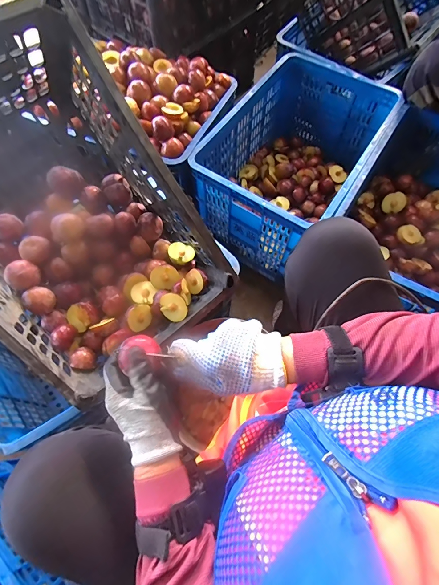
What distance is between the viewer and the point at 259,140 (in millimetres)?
1075

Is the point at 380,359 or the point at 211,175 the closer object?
the point at 380,359

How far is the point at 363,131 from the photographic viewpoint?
99.3cm

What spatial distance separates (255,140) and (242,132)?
0.401 feet

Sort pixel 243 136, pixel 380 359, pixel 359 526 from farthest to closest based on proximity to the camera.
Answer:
pixel 243 136
pixel 380 359
pixel 359 526

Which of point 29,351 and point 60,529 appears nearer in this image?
point 60,529

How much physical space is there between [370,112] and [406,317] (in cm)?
82.2

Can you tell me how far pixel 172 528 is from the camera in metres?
0.31

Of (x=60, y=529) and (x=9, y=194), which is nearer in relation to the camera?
(x=60, y=529)

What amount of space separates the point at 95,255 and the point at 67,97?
0.31 metres

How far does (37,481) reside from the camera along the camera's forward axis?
13.71 inches

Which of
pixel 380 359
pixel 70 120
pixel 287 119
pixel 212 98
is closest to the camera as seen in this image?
pixel 380 359

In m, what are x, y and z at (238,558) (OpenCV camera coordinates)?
(0.015, 0.207, 0.246)

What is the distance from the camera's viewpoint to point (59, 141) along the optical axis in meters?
0.65

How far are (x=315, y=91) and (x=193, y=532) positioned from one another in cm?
114.2

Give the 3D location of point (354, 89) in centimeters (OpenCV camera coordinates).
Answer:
(38.9, -58.6, 91.3)

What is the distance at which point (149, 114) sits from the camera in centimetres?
77.7

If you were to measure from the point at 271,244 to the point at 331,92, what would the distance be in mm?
532

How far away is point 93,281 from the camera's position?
2.178 ft

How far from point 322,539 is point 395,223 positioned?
2.883 feet

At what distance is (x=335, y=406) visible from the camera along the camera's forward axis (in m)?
0.30

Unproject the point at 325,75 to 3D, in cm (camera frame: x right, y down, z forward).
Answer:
(31.4, -64.0, 93.5)

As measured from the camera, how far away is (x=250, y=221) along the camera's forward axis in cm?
81.1
